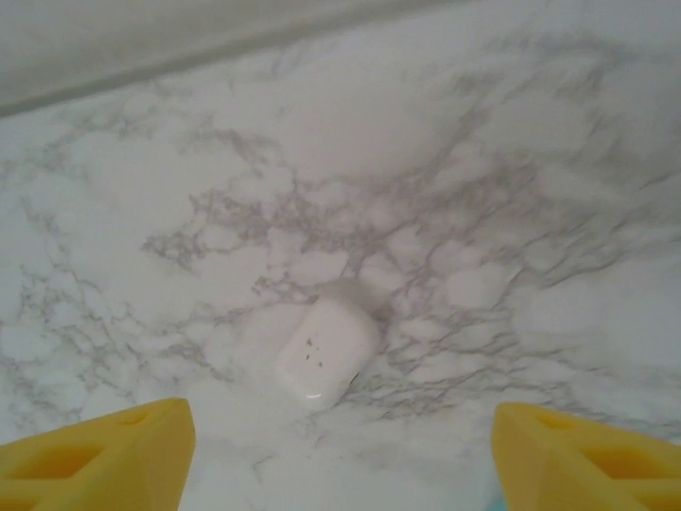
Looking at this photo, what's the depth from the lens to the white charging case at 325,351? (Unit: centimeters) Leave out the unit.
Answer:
22.1
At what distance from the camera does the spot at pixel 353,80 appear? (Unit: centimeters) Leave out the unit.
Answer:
29.7
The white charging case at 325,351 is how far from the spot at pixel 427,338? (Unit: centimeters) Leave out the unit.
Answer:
5.5
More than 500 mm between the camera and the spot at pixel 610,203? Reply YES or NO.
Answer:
NO
